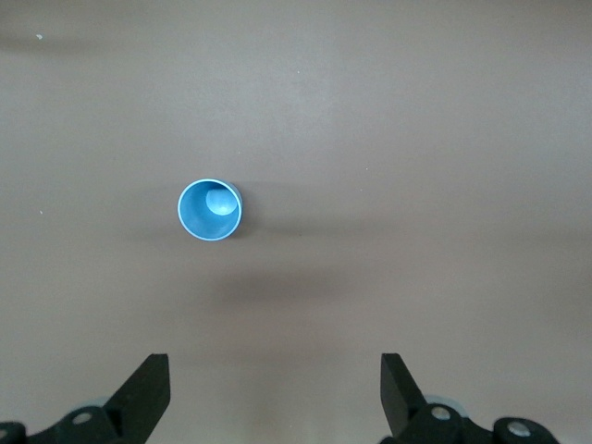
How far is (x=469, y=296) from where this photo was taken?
2.009 feet

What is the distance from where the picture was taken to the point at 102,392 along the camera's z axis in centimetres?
61.3

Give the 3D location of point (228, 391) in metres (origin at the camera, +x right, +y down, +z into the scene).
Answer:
(-0.124, 0.291, 0.626)

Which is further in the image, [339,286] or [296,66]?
[339,286]

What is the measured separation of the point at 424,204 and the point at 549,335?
35.0 centimetres

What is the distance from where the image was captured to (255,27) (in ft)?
1.620

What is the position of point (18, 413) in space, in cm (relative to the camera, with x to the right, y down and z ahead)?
(-47.9, 32.0, 61.1)

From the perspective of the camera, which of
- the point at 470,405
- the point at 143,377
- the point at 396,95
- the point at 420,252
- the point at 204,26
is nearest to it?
the point at 143,377

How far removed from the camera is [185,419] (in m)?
0.635

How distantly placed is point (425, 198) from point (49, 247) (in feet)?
1.940

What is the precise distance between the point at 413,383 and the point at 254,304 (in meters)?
0.488

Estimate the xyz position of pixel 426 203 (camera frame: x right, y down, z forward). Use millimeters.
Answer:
(204, -35, 569)

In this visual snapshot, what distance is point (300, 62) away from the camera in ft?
1.667

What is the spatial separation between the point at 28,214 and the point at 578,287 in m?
0.908

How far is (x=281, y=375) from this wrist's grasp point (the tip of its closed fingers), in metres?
0.502

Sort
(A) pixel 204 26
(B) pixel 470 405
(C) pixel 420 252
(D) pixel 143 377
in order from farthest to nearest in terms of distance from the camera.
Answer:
(B) pixel 470 405, (C) pixel 420 252, (A) pixel 204 26, (D) pixel 143 377

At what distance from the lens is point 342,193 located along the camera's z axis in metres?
0.557

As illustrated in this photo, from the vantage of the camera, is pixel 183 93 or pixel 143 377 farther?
pixel 183 93

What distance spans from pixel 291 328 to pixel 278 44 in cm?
44.1

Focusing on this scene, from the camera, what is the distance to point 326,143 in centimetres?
53.8

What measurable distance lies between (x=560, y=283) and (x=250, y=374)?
561mm

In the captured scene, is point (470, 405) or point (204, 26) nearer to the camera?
point (204, 26)

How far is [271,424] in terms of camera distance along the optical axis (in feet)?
2.126

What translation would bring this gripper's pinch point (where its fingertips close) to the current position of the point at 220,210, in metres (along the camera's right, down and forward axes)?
(-0.109, -0.086, 0.384)

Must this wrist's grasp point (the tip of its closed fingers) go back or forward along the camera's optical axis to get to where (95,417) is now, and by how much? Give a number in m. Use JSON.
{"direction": "back", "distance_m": 0.060}

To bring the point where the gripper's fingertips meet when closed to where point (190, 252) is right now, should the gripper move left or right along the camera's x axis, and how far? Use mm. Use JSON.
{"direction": "left", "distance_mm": 161}

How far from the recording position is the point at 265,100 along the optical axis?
51.8 cm
